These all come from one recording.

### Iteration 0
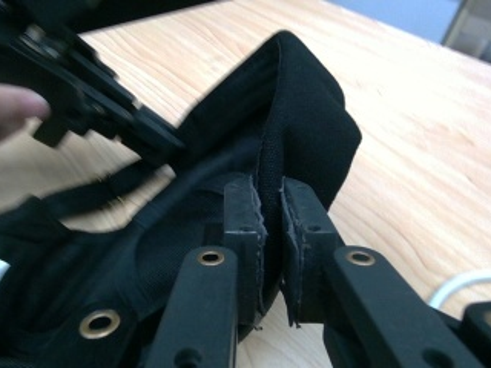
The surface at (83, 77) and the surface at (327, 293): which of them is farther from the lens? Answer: surface at (83, 77)
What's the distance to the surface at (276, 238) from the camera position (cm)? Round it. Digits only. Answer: 9
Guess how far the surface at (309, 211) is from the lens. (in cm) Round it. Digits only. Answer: 9
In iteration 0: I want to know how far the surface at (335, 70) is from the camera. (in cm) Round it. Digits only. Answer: 39

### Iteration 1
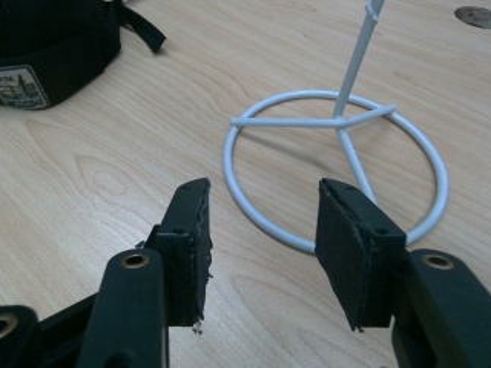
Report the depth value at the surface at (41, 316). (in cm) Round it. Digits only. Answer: 14
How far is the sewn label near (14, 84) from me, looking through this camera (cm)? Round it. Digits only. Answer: 22
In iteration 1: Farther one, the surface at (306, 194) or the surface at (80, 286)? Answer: surface at (306, 194)
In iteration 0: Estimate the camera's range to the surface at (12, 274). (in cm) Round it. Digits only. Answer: 17
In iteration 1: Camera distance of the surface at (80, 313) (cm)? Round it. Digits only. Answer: 6
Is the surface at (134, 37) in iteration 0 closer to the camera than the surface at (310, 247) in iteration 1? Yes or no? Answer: No
